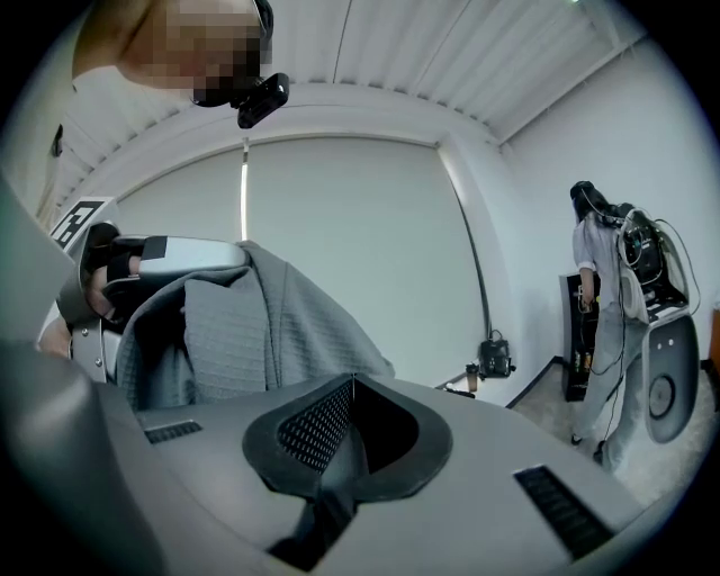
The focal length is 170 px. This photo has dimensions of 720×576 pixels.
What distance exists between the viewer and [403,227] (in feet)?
3.647

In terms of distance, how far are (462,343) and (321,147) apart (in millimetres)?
1833

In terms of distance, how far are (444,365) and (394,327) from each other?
0.533 m

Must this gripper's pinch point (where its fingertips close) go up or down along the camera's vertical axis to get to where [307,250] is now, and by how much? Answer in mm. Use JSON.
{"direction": "up", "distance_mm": 266}

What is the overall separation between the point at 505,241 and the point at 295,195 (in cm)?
157.2

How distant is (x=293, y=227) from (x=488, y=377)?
68.67 inches

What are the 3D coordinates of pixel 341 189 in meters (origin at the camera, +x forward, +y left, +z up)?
(1.028, 0.101, 0.645)

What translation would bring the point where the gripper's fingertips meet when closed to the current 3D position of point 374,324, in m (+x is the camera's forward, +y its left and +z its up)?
(0.897, -0.111, -0.172)

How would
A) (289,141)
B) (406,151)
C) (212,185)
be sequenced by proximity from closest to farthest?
1. (212,185)
2. (289,141)
3. (406,151)

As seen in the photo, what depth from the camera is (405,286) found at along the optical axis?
1.078 metres

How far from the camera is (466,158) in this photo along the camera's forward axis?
109.4cm

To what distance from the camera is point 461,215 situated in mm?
1276

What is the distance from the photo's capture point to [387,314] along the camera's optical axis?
103.0 cm

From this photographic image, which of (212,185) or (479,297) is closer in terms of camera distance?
(212,185)

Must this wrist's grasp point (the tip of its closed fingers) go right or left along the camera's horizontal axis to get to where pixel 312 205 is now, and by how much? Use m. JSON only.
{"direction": "left", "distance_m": 0.268}

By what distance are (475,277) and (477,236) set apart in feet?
1.116

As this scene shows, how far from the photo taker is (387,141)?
117.3cm

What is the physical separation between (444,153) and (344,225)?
1.264 m

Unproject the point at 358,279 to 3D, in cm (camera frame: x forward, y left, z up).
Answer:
(100.3, -0.9, 4.5)

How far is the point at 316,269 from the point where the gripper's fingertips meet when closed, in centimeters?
88.2

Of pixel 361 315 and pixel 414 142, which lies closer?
pixel 361 315

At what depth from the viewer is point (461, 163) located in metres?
1.134

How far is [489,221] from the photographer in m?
1.076

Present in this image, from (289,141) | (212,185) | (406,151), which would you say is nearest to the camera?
(212,185)

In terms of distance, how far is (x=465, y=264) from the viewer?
4.046 feet

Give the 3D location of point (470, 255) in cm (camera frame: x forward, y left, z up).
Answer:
(125.8, -95.8, 26.3)
